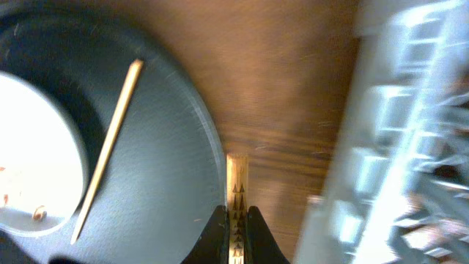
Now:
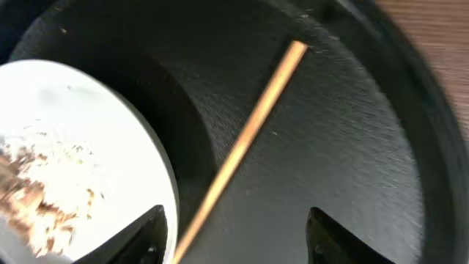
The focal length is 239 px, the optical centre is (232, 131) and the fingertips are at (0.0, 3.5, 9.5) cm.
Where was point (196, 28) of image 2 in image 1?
[84, 53]
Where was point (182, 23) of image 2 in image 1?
[76, 50]
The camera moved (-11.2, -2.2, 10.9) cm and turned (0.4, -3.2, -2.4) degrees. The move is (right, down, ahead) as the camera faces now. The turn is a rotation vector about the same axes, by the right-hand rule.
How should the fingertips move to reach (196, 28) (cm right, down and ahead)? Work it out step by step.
Same point in image 1: (84, 53)
Lens distortion: small
With the camera's turn undone = (84, 53) rotated by (-0.4, 3.2, 2.4) degrees = (105, 52)
Shift in x = 105 − 196 = -91 px
Pixels from centre = 105 − 232 = -127 px
Depth = (focal length × move right − pixels from centre × move ahead) / shift = (239 × (-11.2) − (-127) × 10.9) / (-91) = (-2676.8 − (-1384.3)) / (-91) = -1292.5 / (-91) = 14.2 cm
Right of the camera = (x − centre x) × depth / focal length = (196 − 232) × 14.2 / 239 = -2.1 cm
Down from the camera = (y − centre y) × depth / focal length = (28 − 131) × 14.2 / 239 = -6.1 cm
From the fingertips = (right, down, depth) − fingertips = (-2.1, -6.1, 14.2) − (0.0, 3.5, 9.5) = (-2.1, -9.6, 4.7) cm
Would closing now pinch that exact spot? no
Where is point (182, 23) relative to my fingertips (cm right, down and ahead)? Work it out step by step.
Same point in image 1: (76, 50)
Lens distortion: small
With the camera's turn undone = (76, 50) rotated by (-0.4, 3.2, 2.4) degrees = (98, 49)
Shift in x = 98 − 182 = -84 px
Pixels from centre = 98 − 232 = -134 px
Depth = (focal length × move right − pixels from centre × move ahead) / shift = (239 × (-11.2) − (-134) × 10.9) / (-84) = (-2676.8 − (-1460.6)) / (-84) = -1216.2 / (-84) = 14.5 cm
Right of the camera = (x − centre x) × depth / focal length = (182 − 232) × 14.5 / 239 = -3.0 cm
Down from the camera = (y − centre y) × depth / focal length = (23 − 131) × 14.5 / 239 = -6.6 cm
From the fingertips = (right, down, depth) − fingertips = (-3.0, -6.6, 14.5) − (0.0, 3.5, 9.5) = (-3.0, -10.1, 5.0) cm
Would closing now pinch that exact spot? no
